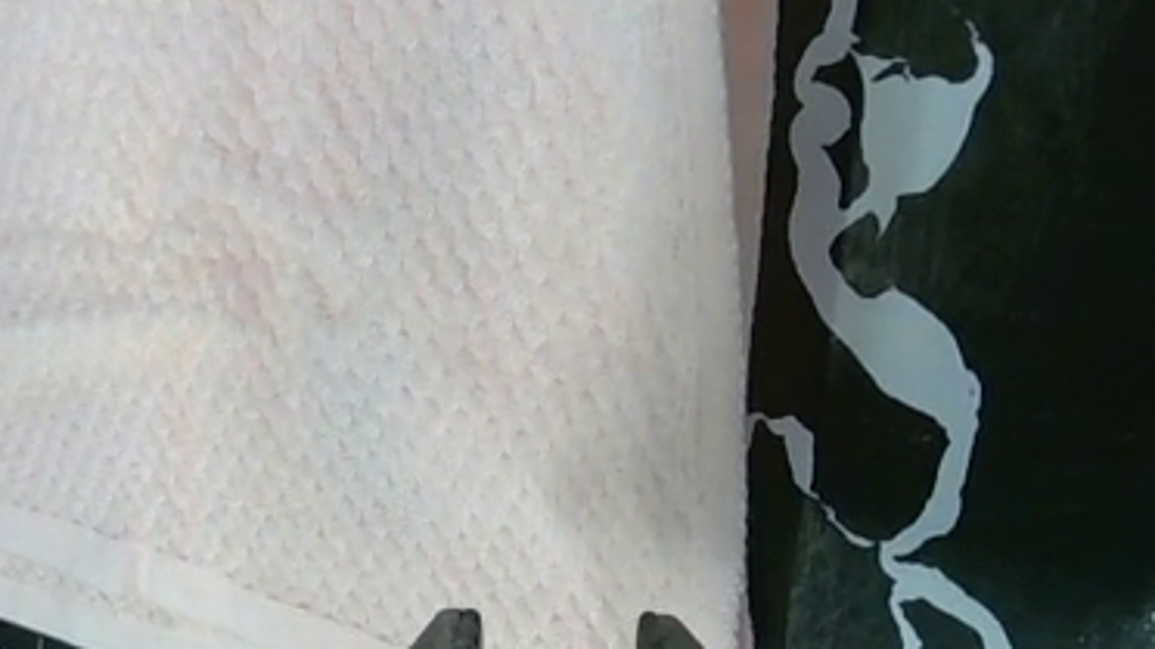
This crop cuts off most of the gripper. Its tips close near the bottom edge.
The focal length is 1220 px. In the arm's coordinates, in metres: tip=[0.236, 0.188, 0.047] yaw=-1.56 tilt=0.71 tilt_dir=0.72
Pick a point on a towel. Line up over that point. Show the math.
Towel: at (190, 128)
Where the gripper would land: (669, 550)
Offset right in the picture ≈ -0.080 m
Offset up in the picture ≈ 0.058 m
Picture right, in the arm's axes = (cos(yaw), sin(yaw)) = (cos(-1.56), sin(-1.56)) = (0.011, -1.000)
Picture up, in the arm's axes = (-sin(yaw), cos(yaw)) = (1.000, 0.011)
Move = offset right · picture right + offset up · picture up = -0.080 · (0.011, -1.000) + 0.058 · (1.000, 0.011) = (0.057, 0.081) m
New position = tip + move = (0.236, 0.188) + (0.057, 0.081) = (0.293, 0.269) m
Distance to move = √(0.057² + 0.081²) = 0.099 m
Lined up before moving (within 0.02 m)? 0.099 ≥ 0.02, so no
